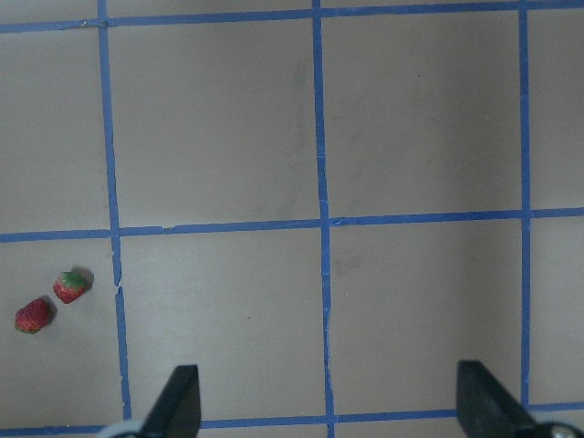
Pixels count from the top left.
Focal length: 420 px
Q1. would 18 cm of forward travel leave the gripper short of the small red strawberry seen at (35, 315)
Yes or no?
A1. Yes.

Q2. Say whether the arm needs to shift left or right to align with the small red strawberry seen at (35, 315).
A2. Left.

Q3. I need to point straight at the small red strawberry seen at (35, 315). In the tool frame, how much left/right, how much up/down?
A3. Left 30.5 cm and down 8.1 cm.

